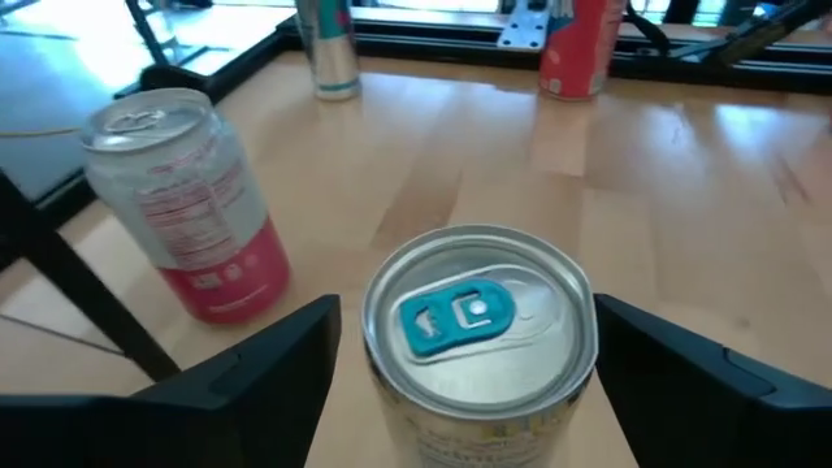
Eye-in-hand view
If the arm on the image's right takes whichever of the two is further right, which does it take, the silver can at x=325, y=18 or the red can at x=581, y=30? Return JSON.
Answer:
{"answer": "the red can"}
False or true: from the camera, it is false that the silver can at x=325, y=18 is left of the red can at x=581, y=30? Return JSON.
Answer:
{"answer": "false"}
